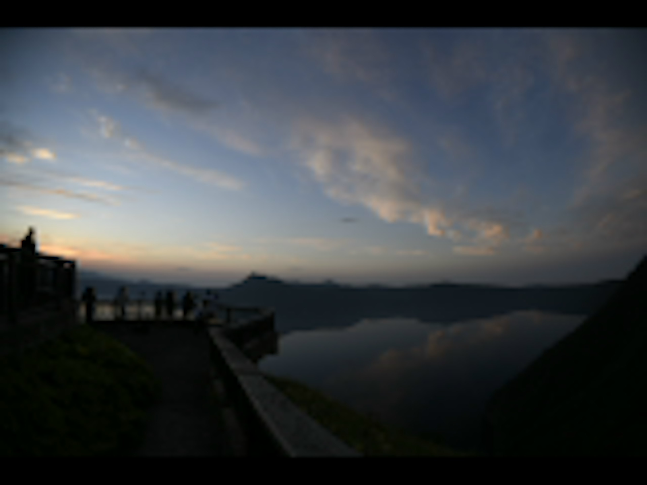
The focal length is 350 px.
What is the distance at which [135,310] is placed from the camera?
18516mm

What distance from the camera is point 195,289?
23.4 metres

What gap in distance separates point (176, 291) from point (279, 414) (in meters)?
16.4

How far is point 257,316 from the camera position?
49.4 feet

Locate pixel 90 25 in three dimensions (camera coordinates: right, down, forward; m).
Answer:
(-3.50, -3.26, 5.31)

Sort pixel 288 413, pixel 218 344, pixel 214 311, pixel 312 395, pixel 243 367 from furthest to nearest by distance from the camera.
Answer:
pixel 214 311, pixel 312 395, pixel 218 344, pixel 243 367, pixel 288 413

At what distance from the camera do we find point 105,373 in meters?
6.21

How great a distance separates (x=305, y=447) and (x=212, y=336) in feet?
22.4

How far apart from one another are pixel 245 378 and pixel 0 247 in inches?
172

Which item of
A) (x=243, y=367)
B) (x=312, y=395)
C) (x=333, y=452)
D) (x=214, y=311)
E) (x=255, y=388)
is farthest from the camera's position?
(x=214, y=311)

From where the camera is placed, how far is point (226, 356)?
676cm

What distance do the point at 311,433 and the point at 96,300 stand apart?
18005 mm

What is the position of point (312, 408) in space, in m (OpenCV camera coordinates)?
(-0.37, 5.74, 12.24)

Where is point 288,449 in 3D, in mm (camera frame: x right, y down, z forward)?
(-293, 1726, 2949)

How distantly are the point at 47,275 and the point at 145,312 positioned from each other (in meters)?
11.4

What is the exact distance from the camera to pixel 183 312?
18.5 m

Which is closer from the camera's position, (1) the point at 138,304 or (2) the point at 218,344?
(2) the point at 218,344

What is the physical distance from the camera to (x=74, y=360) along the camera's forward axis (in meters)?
6.02

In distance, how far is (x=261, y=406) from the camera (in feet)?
12.9

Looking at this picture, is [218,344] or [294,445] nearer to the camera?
[294,445]

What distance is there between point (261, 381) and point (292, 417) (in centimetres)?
143

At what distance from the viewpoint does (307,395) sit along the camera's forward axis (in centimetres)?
1443

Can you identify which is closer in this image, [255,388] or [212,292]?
[255,388]
